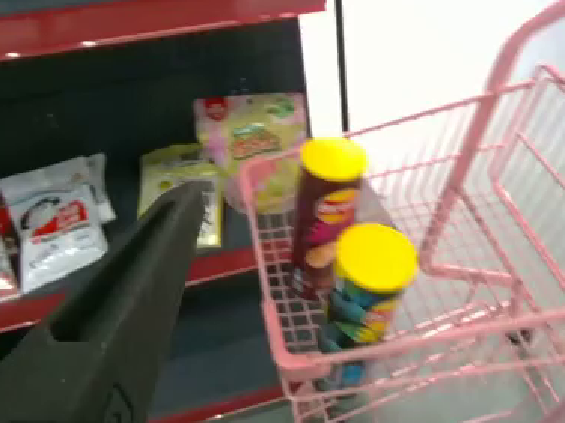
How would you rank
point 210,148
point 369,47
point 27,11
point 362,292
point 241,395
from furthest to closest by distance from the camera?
point 369,47
point 241,395
point 210,148
point 27,11
point 362,292

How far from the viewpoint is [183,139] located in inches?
38.60

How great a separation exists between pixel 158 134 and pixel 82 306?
3.004ft

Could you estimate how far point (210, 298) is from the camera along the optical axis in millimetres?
1161

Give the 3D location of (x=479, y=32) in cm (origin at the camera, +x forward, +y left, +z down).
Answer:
(237.5, -100.3, -91.1)

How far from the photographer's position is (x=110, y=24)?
52.7cm

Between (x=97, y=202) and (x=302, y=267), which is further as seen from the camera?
(x=97, y=202)

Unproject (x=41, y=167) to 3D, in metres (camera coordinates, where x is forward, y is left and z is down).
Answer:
(0.891, 0.398, -0.073)

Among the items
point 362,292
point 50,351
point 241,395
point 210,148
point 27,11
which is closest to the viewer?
point 50,351

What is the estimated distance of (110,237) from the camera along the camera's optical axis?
85.8 cm

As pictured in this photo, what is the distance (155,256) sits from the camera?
0.100 m

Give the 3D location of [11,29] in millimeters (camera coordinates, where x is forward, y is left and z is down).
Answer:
(520, 260, -177)

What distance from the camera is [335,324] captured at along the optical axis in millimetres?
452

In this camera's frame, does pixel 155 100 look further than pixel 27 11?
Yes

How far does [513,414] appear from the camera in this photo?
1.019 metres

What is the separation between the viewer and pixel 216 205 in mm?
841

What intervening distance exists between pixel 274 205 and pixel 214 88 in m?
0.258

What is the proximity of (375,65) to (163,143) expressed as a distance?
155.4cm

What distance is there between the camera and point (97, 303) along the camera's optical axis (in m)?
0.090

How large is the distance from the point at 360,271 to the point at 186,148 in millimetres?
646

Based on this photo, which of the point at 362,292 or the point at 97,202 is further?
the point at 97,202

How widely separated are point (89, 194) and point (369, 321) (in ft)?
2.021

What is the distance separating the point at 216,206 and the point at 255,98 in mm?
193
